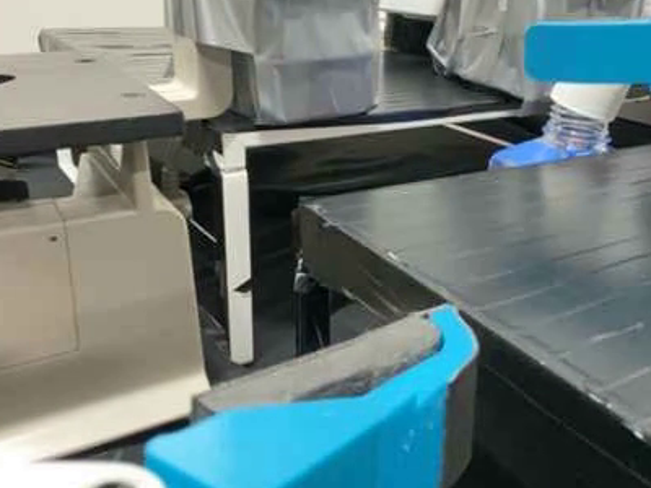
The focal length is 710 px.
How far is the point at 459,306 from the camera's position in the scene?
216 millimetres

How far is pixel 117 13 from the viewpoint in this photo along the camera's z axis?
43.29 inches

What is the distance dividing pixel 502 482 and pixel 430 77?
41.9cm

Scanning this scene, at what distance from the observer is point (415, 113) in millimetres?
459

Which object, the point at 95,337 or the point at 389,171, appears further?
the point at 389,171

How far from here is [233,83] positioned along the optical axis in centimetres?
40.9

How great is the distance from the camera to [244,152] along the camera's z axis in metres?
0.415

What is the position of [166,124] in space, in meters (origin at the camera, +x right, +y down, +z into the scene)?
(-0.072, -0.055, 0.328)

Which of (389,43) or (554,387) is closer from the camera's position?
(554,387)

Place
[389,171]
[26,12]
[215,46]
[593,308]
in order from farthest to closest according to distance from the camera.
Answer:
[26,12] > [389,171] > [215,46] > [593,308]

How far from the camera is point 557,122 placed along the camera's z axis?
0.399 m

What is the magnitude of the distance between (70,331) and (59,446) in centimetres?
5.9

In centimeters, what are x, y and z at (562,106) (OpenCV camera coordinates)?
(13.3, -7.7, 39.1)

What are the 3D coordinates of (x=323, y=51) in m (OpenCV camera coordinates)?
(-0.001, -0.111, 0.408)

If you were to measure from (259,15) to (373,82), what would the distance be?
0.085 metres

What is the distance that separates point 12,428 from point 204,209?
0.177m

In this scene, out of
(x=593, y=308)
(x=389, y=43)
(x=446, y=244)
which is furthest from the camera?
(x=389, y=43)

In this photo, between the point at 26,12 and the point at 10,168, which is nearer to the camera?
the point at 10,168

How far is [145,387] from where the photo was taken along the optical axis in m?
0.405

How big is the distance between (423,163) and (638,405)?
69.9 cm

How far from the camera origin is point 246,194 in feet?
1.370

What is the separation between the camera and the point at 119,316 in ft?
1.267
